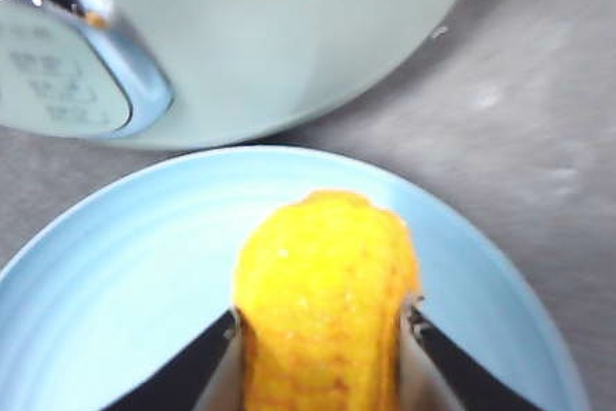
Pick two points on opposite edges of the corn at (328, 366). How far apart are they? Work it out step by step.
True size ≈ 2.9 cm
Edges: (244, 363), (396, 369)
Size in the image = sqrt((396 - 244)^2 + (369 - 363)^2) = 152 px
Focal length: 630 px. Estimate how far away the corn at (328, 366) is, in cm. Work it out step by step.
Depth = focal length * true size / size in the image = 630 * 2.9 / 152 = 12.0 cm
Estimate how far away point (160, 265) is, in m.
0.223
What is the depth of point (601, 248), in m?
0.228
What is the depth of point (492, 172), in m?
0.239
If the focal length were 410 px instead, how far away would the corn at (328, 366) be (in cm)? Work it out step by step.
Depth = focal length * true size / size in the image = 410 * 2.9 / 152 = 7.8 cm
